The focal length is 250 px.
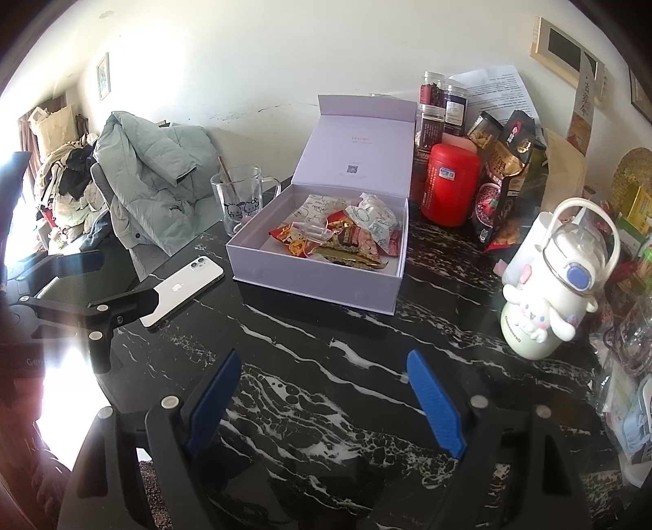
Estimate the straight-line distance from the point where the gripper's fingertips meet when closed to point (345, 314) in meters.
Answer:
0.169

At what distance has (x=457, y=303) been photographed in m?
0.304

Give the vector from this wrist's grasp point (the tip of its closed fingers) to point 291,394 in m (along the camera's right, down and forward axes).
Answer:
(-0.032, 0.072, 0.094)

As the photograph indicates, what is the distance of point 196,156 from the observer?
777 millimetres

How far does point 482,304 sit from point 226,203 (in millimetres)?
413

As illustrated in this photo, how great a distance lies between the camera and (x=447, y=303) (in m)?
0.304

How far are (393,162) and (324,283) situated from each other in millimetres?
297

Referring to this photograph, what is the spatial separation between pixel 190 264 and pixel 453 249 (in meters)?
0.439

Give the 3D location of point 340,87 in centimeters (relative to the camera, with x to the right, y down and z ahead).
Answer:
(4.5, -54.3, 54.3)

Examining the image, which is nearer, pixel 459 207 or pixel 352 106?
pixel 459 207

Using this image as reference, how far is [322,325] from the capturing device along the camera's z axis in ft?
0.936

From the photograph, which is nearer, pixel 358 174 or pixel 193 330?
pixel 193 330

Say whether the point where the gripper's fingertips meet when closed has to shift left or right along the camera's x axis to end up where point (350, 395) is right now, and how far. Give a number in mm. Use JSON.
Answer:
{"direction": "right", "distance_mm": 24}

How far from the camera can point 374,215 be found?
0.354 meters

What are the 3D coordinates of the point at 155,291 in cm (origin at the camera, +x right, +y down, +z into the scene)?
(-11.1, 0.6, 13.9)

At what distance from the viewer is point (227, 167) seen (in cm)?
90.9

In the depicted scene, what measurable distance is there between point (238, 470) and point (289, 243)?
0.300 metres

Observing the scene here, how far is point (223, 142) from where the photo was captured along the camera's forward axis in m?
0.834

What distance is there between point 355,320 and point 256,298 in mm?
129

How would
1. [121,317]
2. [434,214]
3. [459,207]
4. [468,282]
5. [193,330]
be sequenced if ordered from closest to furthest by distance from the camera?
1. [121,317]
2. [193,330]
3. [468,282]
4. [459,207]
5. [434,214]

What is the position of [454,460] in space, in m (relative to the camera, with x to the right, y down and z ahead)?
(0.120, 0.163, 0.163)

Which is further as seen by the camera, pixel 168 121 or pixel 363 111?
pixel 168 121

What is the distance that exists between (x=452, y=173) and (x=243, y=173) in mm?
371

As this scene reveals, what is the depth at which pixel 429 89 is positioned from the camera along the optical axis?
0.407m

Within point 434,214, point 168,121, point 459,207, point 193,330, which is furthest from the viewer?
point 168,121

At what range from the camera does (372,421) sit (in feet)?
0.660

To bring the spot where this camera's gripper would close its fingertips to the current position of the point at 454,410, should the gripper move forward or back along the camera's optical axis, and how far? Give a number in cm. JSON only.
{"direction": "back", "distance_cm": 6.1}
